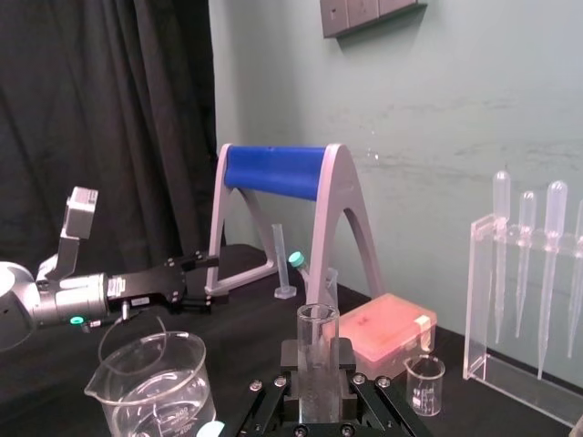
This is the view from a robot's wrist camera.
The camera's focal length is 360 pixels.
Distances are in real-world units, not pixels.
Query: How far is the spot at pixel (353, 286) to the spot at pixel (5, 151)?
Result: About 109.7 cm.
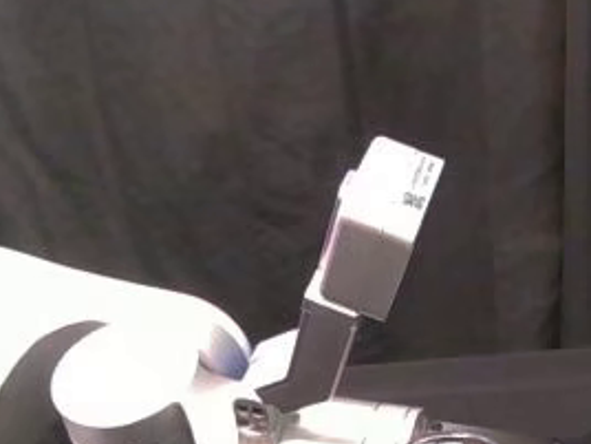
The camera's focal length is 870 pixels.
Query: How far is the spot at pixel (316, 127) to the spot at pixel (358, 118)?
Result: About 6.1 cm.
